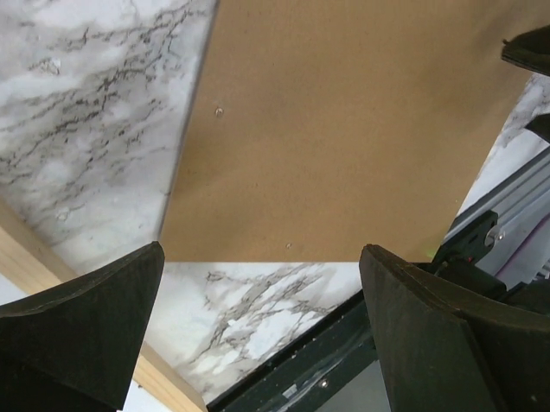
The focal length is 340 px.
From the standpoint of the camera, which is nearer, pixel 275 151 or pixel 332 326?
pixel 275 151

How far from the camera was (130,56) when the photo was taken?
15.4 centimetres

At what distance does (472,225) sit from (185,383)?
0.351m

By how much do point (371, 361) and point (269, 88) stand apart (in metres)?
0.362

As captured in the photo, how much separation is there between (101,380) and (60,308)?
3.0 cm

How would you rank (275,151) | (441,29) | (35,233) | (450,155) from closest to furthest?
(35,233) < (275,151) < (441,29) < (450,155)

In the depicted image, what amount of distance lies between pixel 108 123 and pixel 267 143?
0.089 m

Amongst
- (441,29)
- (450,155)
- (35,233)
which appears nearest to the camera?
(35,233)

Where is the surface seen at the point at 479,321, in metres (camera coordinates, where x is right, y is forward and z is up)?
(0.041, 0.067, -0.023)

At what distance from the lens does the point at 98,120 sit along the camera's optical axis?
0.159 meters

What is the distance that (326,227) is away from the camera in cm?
27.0

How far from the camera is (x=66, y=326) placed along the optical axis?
3.06 inches

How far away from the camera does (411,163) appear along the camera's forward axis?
11.37 inches

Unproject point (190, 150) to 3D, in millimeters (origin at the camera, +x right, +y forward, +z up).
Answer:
(-46, 187, 30)

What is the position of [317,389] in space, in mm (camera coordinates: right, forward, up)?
(48, 378, -209)

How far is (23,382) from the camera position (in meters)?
0.065

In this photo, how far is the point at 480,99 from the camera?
0.980ft

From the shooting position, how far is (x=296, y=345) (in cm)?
33.0

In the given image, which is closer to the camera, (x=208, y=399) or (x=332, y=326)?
(x=208, y=399)

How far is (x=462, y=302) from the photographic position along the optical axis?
83 millimetres

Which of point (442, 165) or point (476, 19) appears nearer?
point (476, 19)

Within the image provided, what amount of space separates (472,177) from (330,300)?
0.195m

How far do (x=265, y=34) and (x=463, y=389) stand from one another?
0.176 meters
